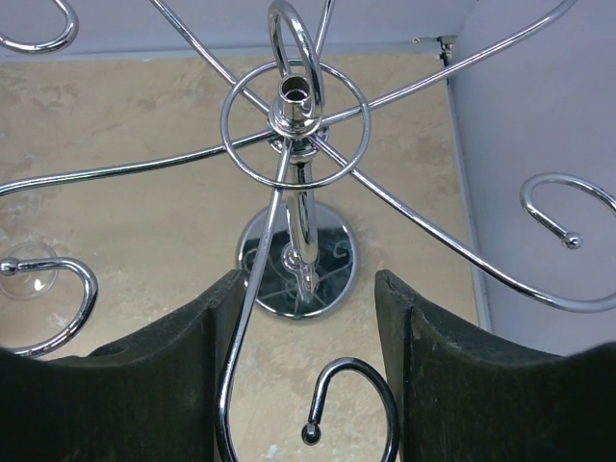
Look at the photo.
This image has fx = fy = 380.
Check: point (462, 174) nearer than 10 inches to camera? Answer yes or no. no
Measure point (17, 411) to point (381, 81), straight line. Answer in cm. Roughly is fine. ~54 centimeters
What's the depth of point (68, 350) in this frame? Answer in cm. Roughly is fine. ~42 centimeters
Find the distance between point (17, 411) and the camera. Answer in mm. ~39 millimeters
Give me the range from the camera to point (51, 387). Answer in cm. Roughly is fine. ~4 centimeters
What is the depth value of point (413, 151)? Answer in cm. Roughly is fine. ~49 centimeters
